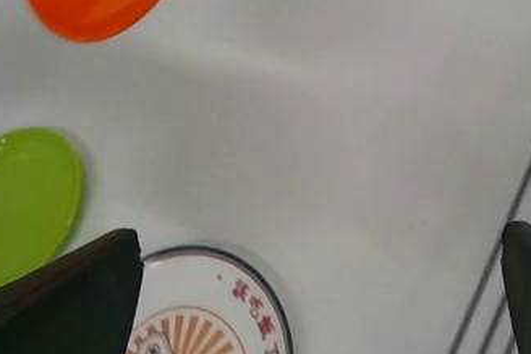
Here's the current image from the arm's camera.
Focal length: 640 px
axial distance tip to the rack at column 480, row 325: 89 mm
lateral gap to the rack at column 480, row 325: right: 89 mm
